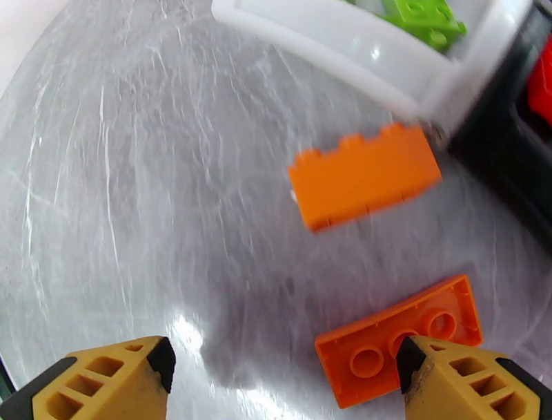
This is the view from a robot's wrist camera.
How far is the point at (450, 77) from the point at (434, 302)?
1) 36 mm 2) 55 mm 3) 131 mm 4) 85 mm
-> 4
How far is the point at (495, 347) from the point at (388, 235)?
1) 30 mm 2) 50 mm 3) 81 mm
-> 3
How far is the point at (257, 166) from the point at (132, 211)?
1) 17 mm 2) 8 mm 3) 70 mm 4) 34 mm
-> 3
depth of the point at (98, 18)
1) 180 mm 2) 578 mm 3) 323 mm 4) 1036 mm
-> 1
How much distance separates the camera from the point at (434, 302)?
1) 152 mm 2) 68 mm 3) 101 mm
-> 3
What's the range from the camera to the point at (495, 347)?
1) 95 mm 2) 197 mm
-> 1
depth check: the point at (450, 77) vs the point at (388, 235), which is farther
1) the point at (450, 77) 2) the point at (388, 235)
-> 2
